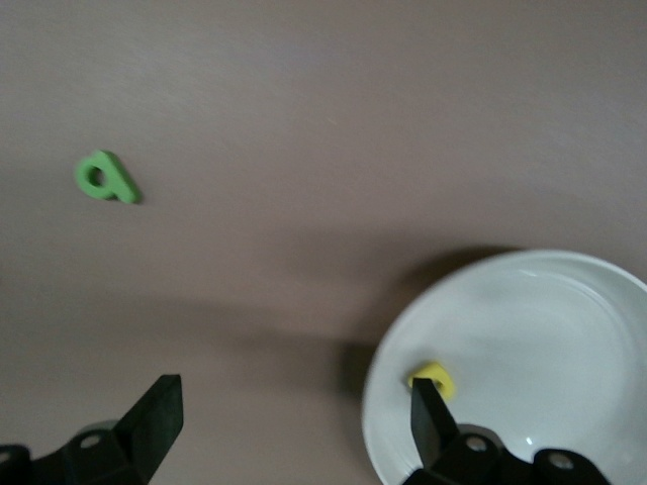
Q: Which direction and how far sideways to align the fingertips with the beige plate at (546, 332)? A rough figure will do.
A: 15 cm to the right to line up with the beige plate at (546, 332).
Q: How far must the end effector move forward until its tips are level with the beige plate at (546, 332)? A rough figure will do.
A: The beige plate at (546, 332) is 8 cm ahead.
